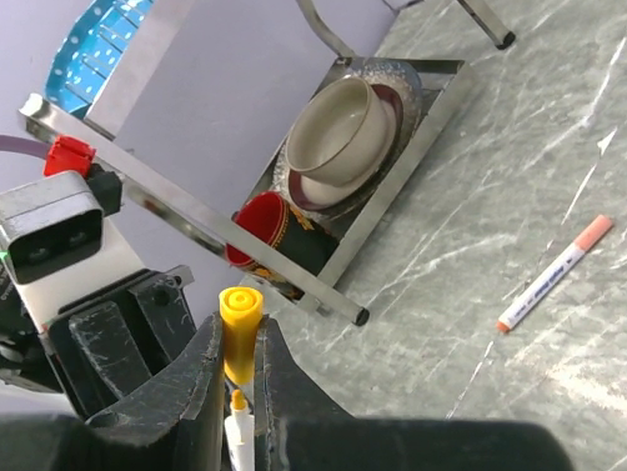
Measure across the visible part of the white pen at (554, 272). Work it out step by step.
True span ≈ 12.3 cm
Edges: (499, 329), (608, 217)
Span in the image = √((608 − 499)² + (329 − 217)²) = 156 px
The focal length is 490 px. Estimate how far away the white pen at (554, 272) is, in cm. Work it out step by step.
Depth = focal length × true span ÷ span in the image = 490 × 12.3 ÷ 156 = 38.6 cm
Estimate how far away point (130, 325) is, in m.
0.23
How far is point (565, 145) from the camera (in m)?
0.47
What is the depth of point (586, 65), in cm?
49.2
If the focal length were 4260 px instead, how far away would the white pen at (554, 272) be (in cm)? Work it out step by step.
Depth = focal length × true span ÷ span in the image = 4260 × 12.3 ÷ 156 = 335.9 cm
